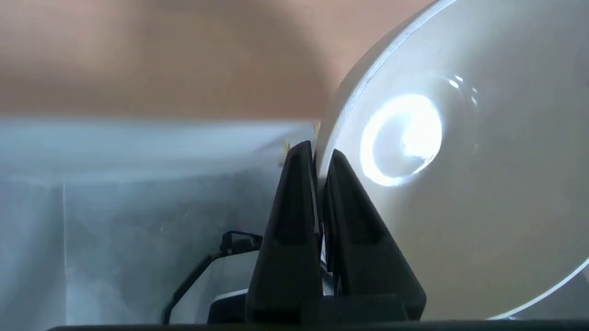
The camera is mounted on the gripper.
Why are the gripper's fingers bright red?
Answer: The gripper's fingers are not red; they are black.
What's the z-distance of the bowl at 460,157 from the camera in inches? No need to be exact.
Answer: 8 inches
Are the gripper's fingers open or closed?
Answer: Closed or nearly closed.
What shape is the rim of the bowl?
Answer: The rim is round and curved.
